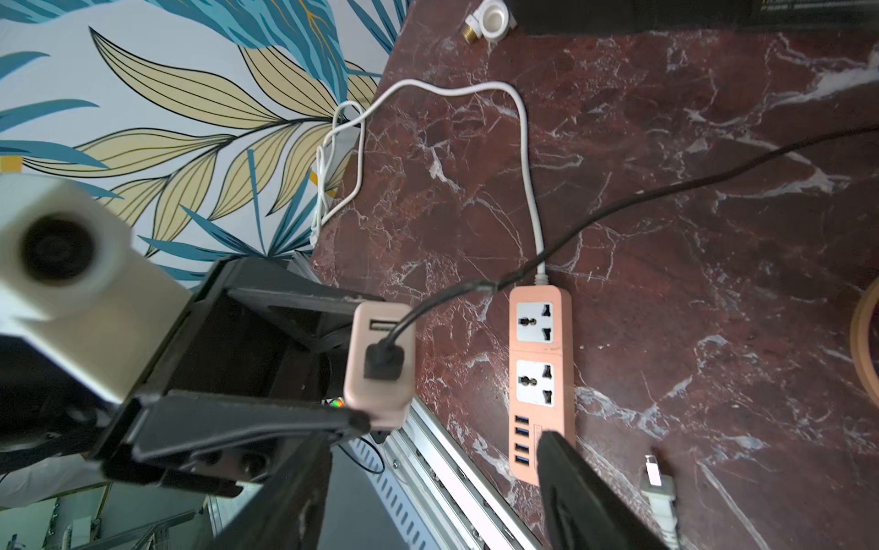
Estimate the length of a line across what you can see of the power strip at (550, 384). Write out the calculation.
Actual size ≈ 5.6 cm
Edge pixels: (508, 384), (574, 384)
Apparent size = 574 - 508 = 66 px
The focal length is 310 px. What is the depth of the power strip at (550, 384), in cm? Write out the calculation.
Distance = focal length · actual size / apparent size = 310 · 5.6 / 66 = 26.3 cm
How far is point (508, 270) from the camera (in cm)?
34.1
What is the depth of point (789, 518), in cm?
19.4
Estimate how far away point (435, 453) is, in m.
0.362
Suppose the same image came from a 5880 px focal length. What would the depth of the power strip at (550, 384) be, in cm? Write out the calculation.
Distance = focal length · actual size / apparent size = 5880 · 5.6 / 66 = 498.9 cm
